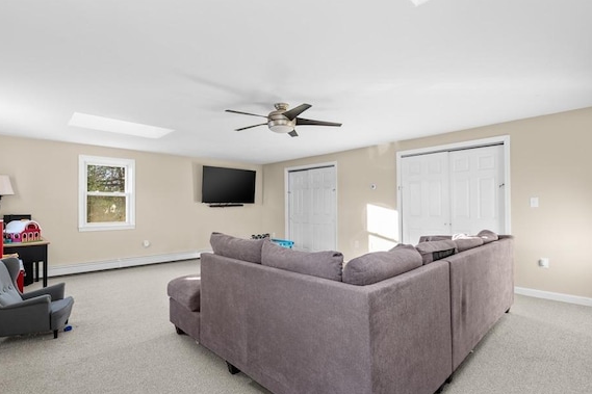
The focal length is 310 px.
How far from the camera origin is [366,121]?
13.4 feet

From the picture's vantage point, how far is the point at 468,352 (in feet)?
7.46

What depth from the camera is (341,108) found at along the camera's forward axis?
11.7ft

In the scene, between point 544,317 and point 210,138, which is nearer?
point 544,317

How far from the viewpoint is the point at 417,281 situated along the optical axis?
1642 mm

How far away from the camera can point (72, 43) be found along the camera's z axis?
2.15 meters

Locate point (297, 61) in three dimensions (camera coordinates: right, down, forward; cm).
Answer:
(1, -106, 247)

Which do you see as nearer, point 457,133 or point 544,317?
point 544,317

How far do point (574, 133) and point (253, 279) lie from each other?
414cm

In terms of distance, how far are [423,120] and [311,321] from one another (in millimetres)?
3362

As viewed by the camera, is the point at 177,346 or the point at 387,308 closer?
the point at 387,308

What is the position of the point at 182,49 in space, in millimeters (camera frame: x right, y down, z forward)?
(-821, -1066, 2270)

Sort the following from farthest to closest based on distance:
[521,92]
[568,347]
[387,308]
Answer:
[521,92]
[568,347]
[387,308]

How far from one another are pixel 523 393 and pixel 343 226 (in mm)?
4388

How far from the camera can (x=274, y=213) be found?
7798mm

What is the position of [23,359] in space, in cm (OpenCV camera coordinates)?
(-209, 125, 235)

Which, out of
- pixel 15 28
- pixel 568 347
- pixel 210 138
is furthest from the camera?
pixel 210 138

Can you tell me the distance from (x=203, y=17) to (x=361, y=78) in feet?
4.74

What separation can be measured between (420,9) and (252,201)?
243 inches

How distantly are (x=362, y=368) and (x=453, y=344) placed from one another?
1005mm

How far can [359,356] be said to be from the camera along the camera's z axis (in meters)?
1.35

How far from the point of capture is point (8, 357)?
238 cm

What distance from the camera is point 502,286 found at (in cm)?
298
